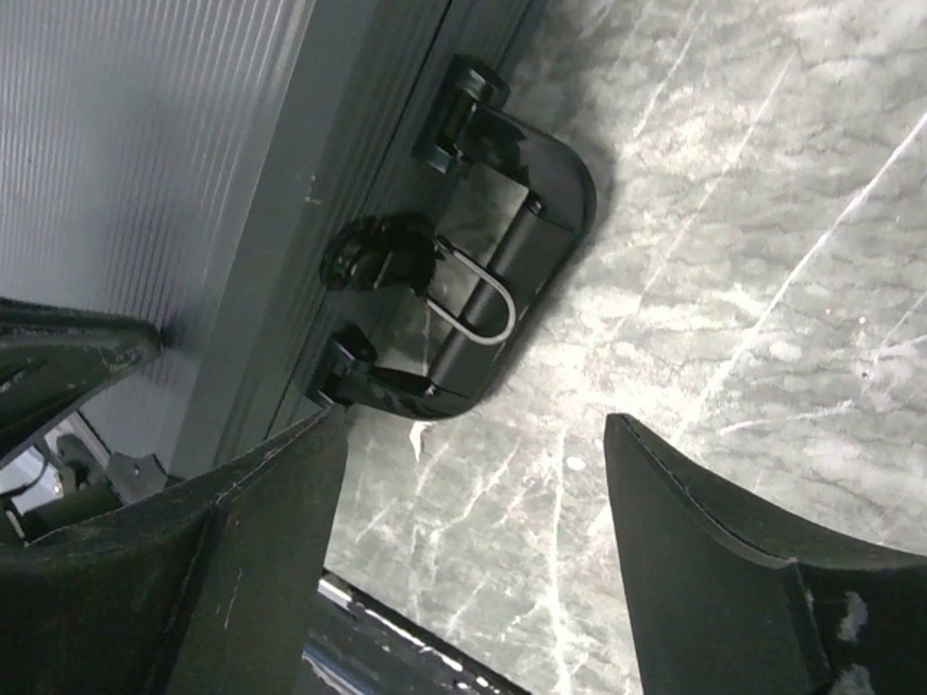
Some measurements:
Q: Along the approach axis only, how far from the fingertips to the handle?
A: approximately 109 millimeters
